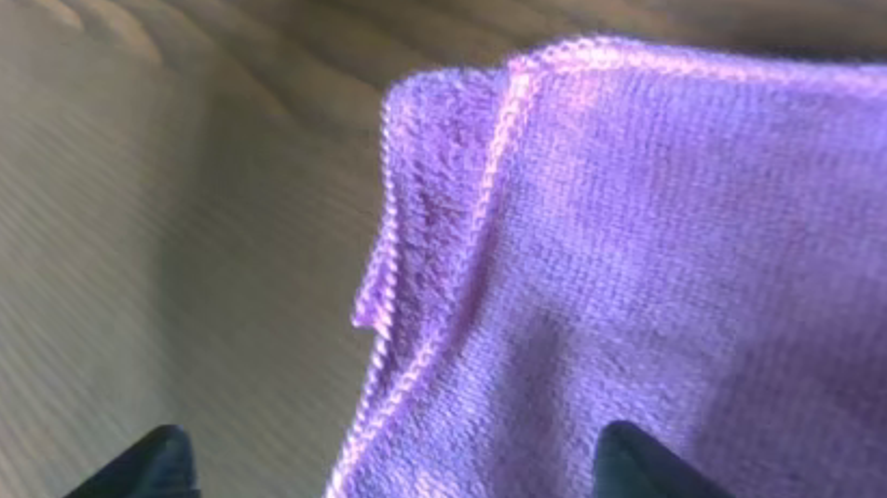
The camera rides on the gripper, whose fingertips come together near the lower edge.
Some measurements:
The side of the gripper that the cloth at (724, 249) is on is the right.
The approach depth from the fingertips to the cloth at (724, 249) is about 0.9 in.
